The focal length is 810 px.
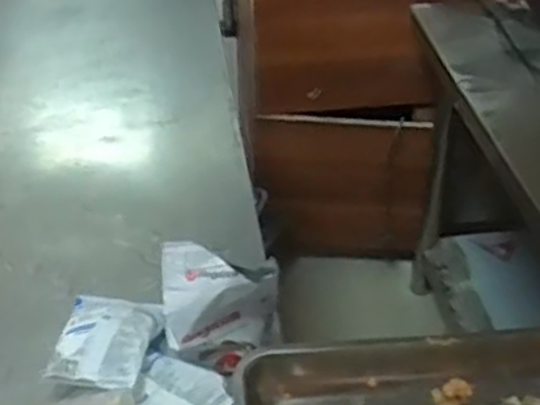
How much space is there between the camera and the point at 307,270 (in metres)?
2.052

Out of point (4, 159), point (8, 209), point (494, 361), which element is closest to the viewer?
point (494, 361)

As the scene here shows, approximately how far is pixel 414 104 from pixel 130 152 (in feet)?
2.545

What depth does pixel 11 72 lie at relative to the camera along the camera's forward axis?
146.2cm

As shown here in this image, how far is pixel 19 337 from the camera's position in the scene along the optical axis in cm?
93.5

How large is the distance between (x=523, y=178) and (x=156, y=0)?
2.828 feet

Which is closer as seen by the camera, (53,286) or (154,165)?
(53,286)

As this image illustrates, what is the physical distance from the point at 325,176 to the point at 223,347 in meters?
1.083

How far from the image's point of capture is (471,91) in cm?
137.1

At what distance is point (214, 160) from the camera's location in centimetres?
119.3

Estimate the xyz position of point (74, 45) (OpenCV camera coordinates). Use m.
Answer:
(-0.373, -0.300, 1.524)

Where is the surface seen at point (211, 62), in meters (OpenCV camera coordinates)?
(-0.103, -0.248, 1.410)

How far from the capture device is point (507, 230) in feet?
5.856

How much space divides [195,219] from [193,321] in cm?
29.6

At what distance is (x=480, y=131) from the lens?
4.252ft

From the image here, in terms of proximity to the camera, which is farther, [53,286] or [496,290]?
[496,290]

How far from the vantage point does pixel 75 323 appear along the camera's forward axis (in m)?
0.904

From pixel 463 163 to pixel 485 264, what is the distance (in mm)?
236

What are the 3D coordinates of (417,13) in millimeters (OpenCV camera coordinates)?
(301, -384, 1611)

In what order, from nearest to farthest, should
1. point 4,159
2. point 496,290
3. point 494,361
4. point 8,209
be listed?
point 494,361
point 8,209
point 4,159
point 496,290

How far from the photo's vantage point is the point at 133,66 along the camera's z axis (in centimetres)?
140.0

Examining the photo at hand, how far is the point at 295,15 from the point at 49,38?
0.512 m

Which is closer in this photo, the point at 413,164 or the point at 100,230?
the point at 100,230
